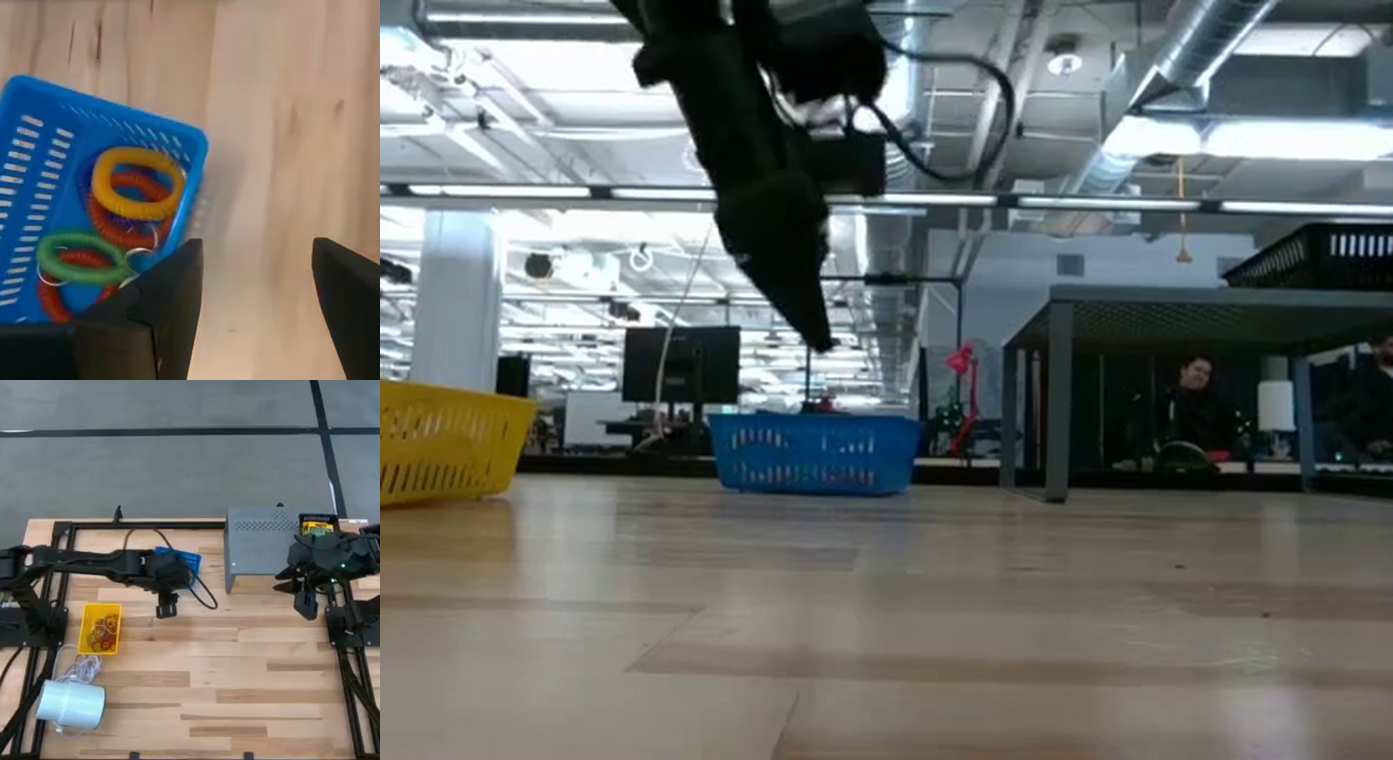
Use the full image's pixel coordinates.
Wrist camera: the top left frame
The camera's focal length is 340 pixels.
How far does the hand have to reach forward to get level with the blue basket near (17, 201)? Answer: around 87 mm
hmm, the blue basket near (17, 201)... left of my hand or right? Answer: left
